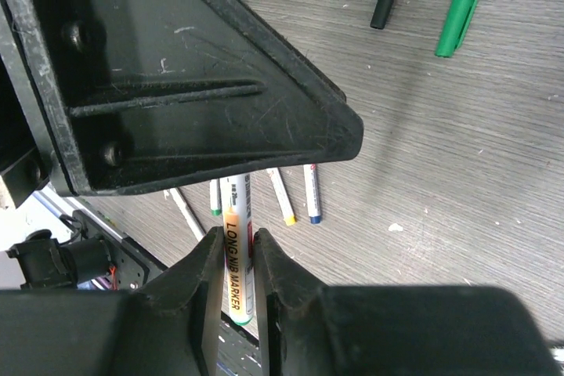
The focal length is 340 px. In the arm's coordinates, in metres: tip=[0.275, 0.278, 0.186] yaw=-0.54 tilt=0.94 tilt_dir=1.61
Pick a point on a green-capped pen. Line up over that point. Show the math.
Green-capped pen: at (459, 23)
Going straight down, the gripper lands at: (363, 192)
Error right in the image ≈ 0.064 m
Error up in the image ≈ 0.120 m
Image right, in the arm's axes = (cos(yaw), sin(yaw)) = (cos(-0.54), sin(-0.54)) = (0.858, -0.514)
Image up, in the arm's axes = (-sin(yaw), cos(yaw)) = (0.514, 0.858)
Move = error right · image right + error up · image up = 0.064 · (0.858, -0.514) + 0.120 · (0.514, 0.858) = (0.117, 0.070) m
Goal = tip + move = (0.275, 0.278) + (0.117, 0.070) = (0.392, 0.348) m
Length of the move = √(0.117² + 0.070²) = 0.136 m
Lined up before moving (within 0.02 m)? 0.136 ≥ 0.02, so no
